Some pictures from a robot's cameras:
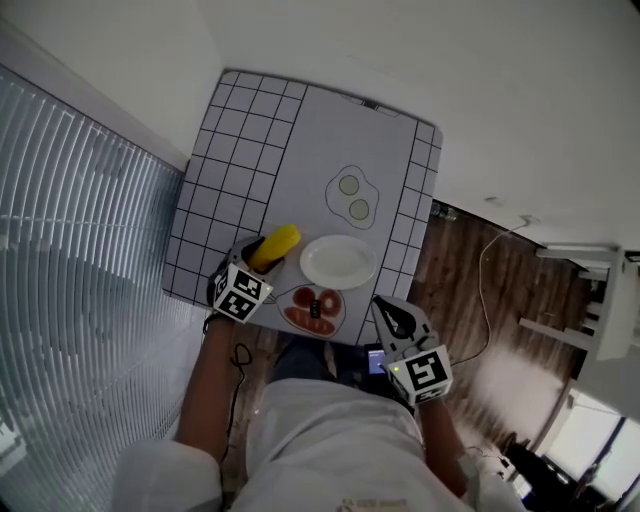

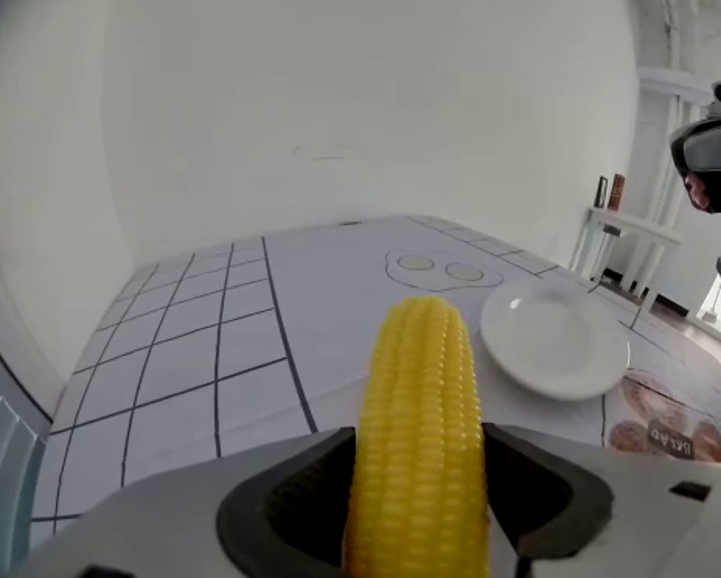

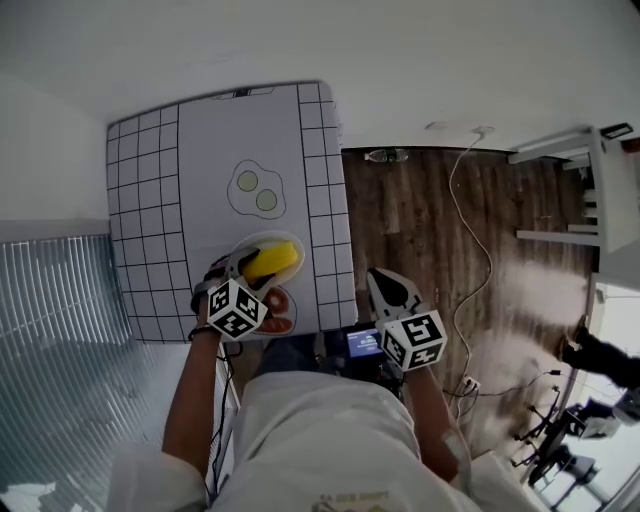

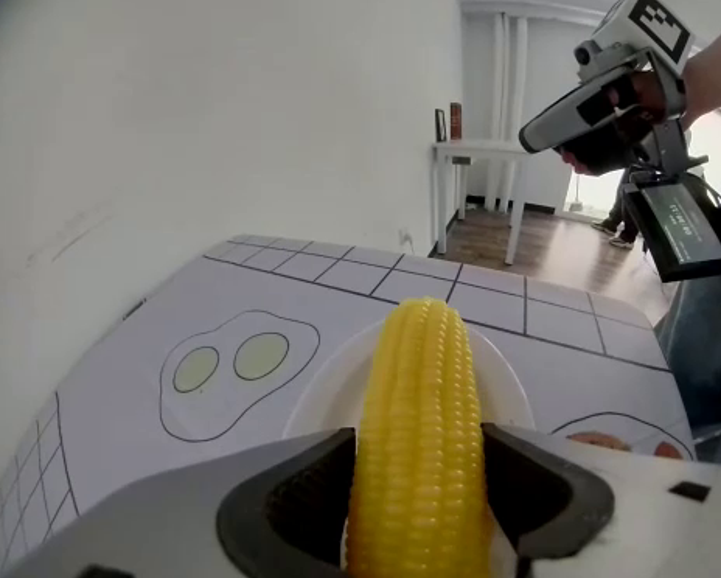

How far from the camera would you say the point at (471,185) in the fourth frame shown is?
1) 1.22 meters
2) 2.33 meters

2

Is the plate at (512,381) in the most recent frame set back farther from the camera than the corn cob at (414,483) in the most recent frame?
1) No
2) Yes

2

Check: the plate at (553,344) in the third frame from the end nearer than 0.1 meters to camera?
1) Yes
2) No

2

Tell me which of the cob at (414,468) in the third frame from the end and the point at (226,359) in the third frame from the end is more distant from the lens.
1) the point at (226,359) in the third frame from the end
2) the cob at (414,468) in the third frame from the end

1

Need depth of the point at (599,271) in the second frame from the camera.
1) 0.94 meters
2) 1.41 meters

2

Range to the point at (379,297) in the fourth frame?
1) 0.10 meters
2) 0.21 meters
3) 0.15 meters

2

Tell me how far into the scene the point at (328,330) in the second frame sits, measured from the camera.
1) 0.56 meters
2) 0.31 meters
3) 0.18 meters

3

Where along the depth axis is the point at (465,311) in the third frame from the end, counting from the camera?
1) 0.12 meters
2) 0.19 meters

2

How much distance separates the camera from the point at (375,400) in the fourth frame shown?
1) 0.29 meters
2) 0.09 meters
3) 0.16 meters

2

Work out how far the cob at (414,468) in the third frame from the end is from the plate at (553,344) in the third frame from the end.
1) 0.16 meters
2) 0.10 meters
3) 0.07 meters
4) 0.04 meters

1

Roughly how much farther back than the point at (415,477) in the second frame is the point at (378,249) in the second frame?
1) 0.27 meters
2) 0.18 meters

1

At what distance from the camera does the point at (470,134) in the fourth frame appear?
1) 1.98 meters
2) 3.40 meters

1

